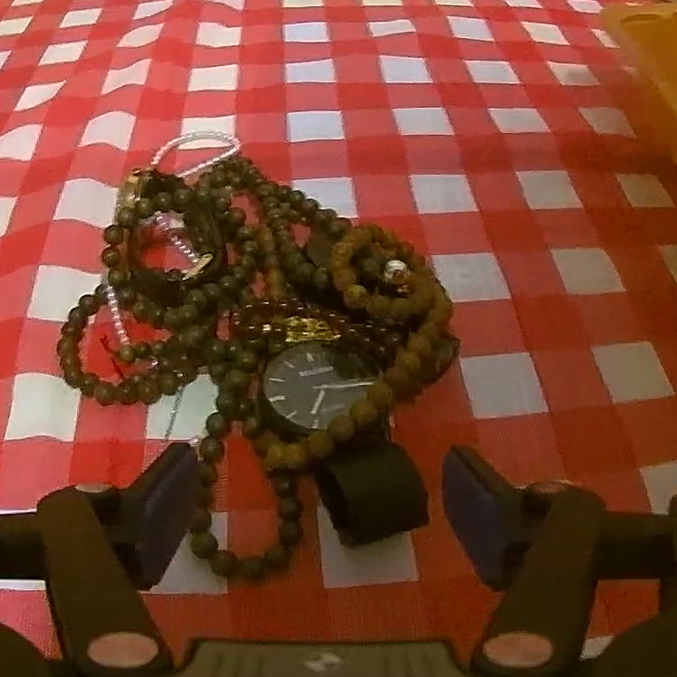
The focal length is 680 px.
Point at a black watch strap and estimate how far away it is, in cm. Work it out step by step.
Pixel: (372, 489)
Opposite edges: (355, 443), (388, 536)
Size in the image = sqrt((388 - 355)^2 + (536 - 443)^2) = 99 px
Physical size: about 2.8 cm
Depth = focal length * physical size / size in the image = 680 * 2.8 / 99 = 19.2 cm
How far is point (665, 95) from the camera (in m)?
0.262
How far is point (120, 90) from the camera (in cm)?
35.4
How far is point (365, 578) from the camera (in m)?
0.183
